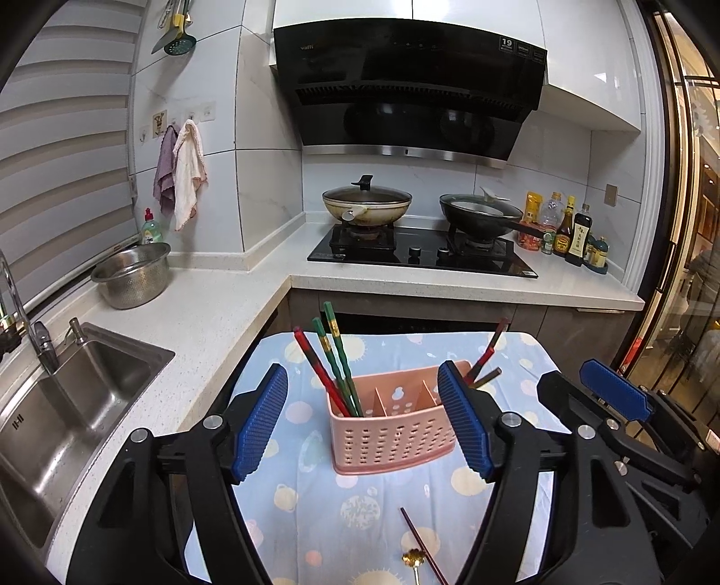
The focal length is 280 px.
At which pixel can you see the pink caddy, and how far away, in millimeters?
(390, 431), 281 millimeters

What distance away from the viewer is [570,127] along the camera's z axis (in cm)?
89.1

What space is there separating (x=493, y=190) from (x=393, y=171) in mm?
475

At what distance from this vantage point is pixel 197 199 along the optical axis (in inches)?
27.27

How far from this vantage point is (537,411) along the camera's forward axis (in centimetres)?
40.8

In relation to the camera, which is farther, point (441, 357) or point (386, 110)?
point (386, 110)

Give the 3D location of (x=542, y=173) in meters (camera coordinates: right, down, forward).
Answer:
(0.875, -0.574, 1.038)

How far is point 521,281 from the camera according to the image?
761 mm

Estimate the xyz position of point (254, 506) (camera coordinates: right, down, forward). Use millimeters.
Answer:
(-141, 285, 265)

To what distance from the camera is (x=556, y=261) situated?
0.957m

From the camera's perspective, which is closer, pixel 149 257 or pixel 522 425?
pixel 522 425

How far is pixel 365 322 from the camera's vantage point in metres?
0.829

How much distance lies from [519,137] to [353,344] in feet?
3.914

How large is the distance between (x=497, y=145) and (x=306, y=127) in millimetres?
796

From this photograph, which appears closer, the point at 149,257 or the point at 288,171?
the point at 149,257

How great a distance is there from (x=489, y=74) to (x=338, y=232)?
77.7 cm

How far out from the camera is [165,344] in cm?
46.0

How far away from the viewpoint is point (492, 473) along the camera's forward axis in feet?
0.202
